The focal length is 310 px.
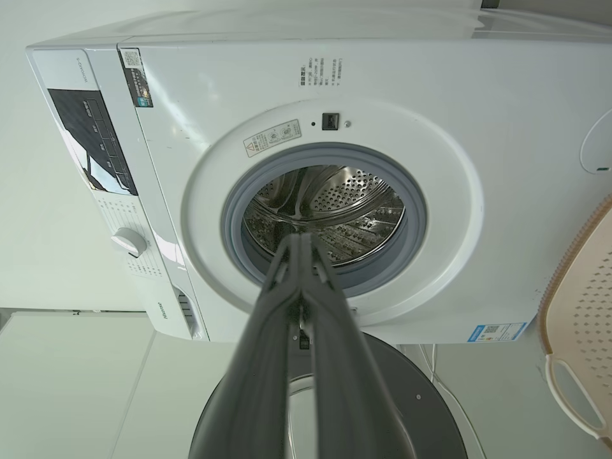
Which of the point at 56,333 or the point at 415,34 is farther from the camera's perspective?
the point at 56,333

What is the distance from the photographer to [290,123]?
0.414 m

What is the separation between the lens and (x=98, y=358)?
4.339 ft

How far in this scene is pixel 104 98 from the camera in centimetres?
37.5

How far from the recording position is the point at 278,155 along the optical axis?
44.9cm

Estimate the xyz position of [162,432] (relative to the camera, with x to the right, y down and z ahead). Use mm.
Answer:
(-515, 728, 1101)

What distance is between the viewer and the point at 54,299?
1472 mm

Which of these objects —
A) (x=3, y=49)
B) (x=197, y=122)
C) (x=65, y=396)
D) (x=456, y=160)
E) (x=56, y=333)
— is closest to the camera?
(x=197, y=122)

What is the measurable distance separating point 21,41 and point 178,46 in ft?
2.763

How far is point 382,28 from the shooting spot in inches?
15.14

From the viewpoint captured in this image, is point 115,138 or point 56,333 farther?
point 56,333

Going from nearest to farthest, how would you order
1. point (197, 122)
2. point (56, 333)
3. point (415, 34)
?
point (415, 34), point (197, 122), point (56, 333)

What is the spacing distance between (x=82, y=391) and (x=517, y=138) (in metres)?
1.615

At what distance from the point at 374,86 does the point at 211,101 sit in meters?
0.195

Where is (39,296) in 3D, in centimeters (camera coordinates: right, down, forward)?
(-129.2, 32.4, 146.2)

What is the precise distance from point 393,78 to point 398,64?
1.5 cm

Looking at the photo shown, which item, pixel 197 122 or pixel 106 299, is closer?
pixel 197 122

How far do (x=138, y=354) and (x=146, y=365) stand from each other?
7.3 centimetres

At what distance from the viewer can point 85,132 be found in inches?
16.23

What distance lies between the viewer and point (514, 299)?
2.062ft

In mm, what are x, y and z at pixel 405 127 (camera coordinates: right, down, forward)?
(130, -135, 417)

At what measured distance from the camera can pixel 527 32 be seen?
0.351 m

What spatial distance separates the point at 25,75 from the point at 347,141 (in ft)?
3.332
